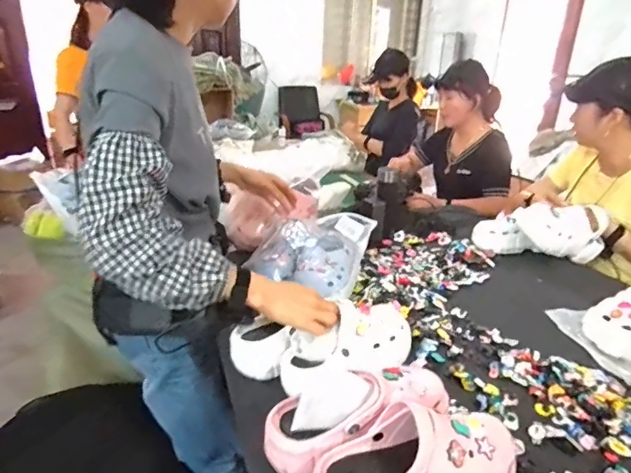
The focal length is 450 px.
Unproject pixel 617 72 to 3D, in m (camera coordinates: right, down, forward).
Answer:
(0.739, -0.400, 1.115)

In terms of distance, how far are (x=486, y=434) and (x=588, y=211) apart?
84.7 cm

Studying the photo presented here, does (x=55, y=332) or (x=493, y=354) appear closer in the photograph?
(x=493, y=354)

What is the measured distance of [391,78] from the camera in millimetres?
2458

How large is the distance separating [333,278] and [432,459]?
47.9 centimetres

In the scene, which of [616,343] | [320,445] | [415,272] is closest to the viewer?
[320,445]

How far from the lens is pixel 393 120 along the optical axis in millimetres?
2494

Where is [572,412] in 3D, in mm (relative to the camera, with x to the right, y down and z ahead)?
(392, 269, 680)

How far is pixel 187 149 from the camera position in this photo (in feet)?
2.417

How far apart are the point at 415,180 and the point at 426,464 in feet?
7.403

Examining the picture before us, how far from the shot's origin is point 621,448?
61.3cm

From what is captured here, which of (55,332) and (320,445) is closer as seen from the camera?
(320,445)

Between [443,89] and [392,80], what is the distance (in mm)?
659

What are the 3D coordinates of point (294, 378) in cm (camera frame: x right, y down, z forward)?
(-3.2, 22.0, 68.8)

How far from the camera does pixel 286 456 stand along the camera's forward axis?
55.0 cm

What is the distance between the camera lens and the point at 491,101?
190.0cm

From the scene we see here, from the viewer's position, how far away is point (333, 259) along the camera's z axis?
0.987 metres

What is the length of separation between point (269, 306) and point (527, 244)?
883 mm

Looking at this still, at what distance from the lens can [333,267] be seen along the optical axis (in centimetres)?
95.7

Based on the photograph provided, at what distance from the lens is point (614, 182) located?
1.231 metres

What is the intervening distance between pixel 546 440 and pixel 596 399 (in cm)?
14.1

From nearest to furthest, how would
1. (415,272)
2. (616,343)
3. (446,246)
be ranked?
(616,343), (415,272), (446,246)

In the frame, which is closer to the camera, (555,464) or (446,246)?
(555,464)
